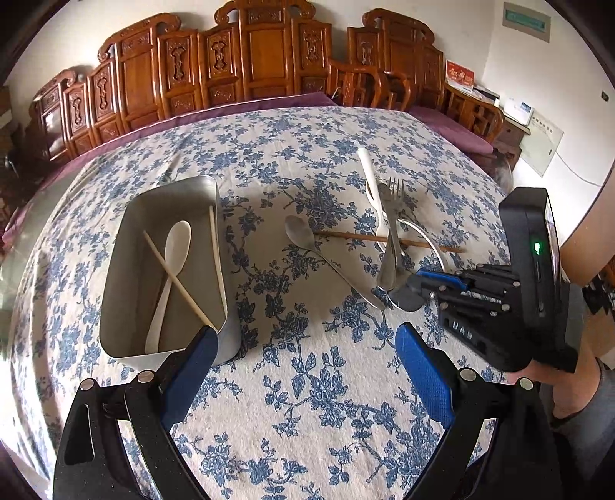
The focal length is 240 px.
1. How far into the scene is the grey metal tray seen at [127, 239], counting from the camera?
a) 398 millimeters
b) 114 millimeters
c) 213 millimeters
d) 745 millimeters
c
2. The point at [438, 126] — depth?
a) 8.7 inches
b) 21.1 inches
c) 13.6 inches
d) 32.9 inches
d
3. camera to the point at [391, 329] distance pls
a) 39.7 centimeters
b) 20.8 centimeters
b
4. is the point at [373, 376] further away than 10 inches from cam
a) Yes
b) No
b
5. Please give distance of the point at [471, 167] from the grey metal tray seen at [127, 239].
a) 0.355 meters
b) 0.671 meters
b
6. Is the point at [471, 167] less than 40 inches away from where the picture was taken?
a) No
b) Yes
b
